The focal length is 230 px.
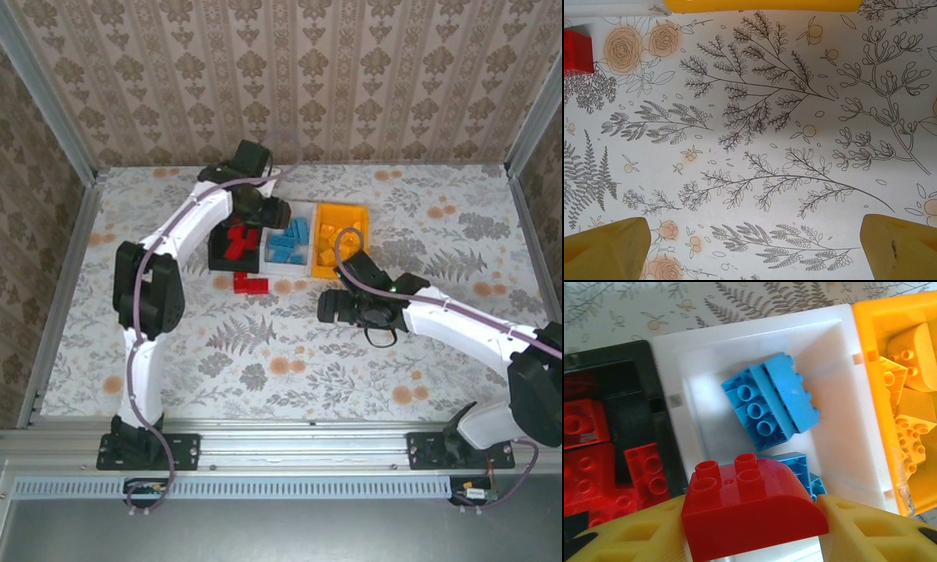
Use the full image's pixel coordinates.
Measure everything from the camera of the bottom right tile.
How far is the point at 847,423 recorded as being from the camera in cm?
15.7

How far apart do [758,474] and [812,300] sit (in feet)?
0.661

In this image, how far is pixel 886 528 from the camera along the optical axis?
68 mm

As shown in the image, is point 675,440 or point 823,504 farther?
point 675,440

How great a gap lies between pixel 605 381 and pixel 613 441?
6.4 cm

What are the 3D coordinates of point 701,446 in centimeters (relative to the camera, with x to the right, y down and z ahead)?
(-2.9, 1.4, 13.0)

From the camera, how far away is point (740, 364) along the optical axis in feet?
0.590

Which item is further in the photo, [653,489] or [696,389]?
[696,389]

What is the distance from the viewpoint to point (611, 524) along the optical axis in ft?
0.227

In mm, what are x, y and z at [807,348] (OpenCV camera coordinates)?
(44, -59, 181)

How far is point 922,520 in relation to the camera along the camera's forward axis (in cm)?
24.4

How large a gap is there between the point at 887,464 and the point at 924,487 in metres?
0.097

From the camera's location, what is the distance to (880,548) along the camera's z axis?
0.057 meters

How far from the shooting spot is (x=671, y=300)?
0.194 meters

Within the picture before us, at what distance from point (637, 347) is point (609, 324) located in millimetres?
99

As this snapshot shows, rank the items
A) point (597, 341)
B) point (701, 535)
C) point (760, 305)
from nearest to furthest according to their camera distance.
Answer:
point (701, 535), point (597, 341), point (760, 305)

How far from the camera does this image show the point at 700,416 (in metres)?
0.196
